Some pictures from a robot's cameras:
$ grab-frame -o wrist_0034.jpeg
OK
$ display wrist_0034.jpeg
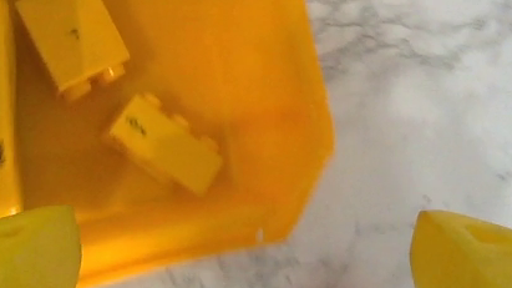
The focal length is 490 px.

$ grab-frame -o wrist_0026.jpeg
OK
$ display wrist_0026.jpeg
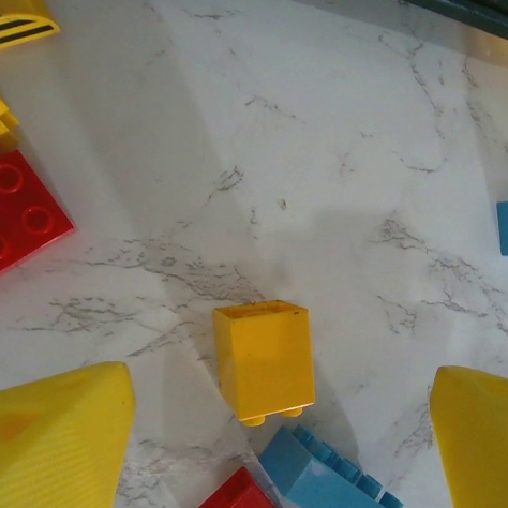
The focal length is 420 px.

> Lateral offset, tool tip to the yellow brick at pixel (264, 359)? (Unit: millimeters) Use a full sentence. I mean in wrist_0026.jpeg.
Seen from the wrist camera, the yellow brick at pixel (264, 359) is offset from the fingertips by 7 millimeters left.
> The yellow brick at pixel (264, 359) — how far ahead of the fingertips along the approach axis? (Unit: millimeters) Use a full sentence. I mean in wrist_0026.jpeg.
Counting only the direction the gripper points, the yellow brick at pixel (264, 359) is ahead of the jaw tips by 50 millimeters.
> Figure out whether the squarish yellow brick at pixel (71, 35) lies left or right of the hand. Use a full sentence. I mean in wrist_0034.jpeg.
Relative to the gripper, the squarish yellow brick at pixel (71, 35) is on the left.
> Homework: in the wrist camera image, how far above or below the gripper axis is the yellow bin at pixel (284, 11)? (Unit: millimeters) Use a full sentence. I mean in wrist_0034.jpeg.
According to the wrist camera, the yellow bin at pixel (284, 11) sits relative to the claw's center line at 3 millimeters up.
